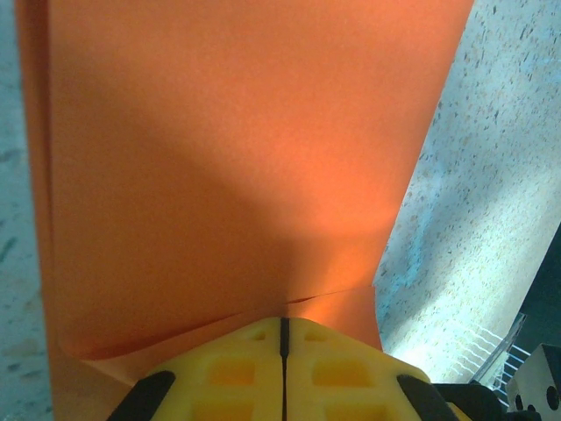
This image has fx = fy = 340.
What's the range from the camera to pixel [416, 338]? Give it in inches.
7.4
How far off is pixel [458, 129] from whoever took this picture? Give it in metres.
0.126
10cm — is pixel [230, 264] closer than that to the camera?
Yes.
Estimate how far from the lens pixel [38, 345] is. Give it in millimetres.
52
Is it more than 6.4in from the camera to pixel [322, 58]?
No.
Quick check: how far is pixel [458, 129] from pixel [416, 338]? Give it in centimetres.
12.0
